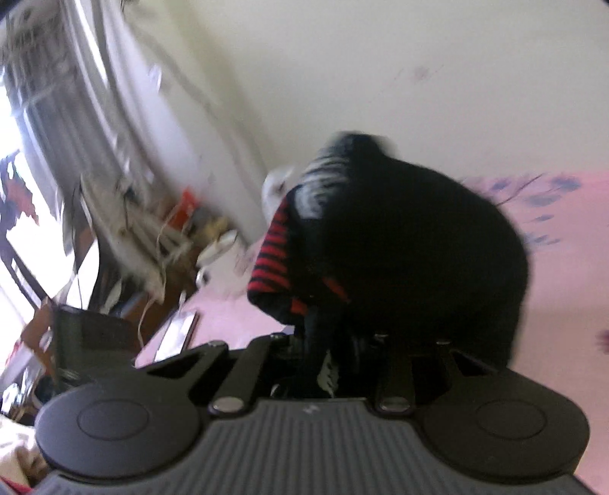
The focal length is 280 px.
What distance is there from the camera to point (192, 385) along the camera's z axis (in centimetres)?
6.1

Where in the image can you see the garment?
(400, 244)

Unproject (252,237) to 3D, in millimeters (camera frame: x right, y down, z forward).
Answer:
(-201, -74, 921)

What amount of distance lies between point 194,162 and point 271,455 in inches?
33.55

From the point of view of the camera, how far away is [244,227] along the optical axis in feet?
2.948

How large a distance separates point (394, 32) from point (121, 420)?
50.9 centimetres

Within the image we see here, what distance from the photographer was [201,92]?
68.3cm

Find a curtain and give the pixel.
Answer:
[76,114]

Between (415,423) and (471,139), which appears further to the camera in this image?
(471,139)

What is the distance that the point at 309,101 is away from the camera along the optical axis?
0.533 metres

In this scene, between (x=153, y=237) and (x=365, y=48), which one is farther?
(x=153, y=237)

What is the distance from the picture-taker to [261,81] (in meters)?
0.564

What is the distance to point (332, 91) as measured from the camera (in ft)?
1.586

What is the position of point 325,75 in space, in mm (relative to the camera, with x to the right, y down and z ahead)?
(23, -356, 464)

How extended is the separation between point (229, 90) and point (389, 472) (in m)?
0.821

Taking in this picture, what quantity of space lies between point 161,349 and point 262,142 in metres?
0.571

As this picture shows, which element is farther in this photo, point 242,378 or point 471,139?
point 471,139

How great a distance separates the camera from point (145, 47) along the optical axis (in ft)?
1.795

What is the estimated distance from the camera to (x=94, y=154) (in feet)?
4.339

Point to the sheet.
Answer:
(563, 304)
